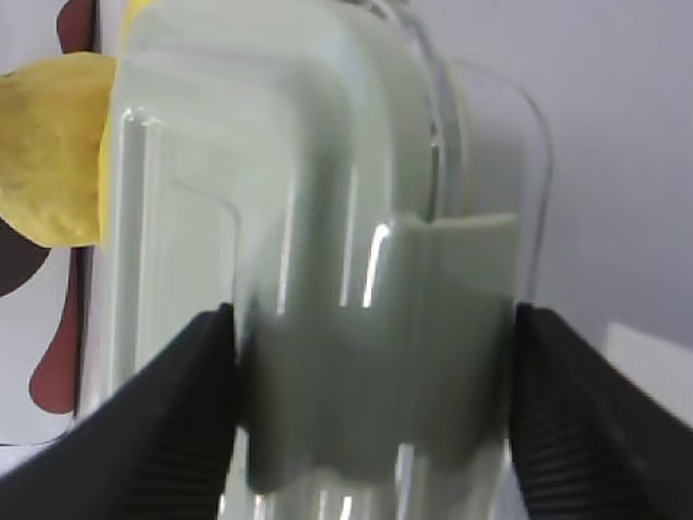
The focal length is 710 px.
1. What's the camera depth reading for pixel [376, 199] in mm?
91
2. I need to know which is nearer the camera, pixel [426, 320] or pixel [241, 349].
pixel [426, 320]
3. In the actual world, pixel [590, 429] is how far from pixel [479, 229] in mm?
28
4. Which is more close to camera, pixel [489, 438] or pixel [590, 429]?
pixel [590, 429]
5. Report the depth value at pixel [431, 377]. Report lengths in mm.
97
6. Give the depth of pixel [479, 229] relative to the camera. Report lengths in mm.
95
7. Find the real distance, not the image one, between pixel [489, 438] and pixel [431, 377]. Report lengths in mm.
21
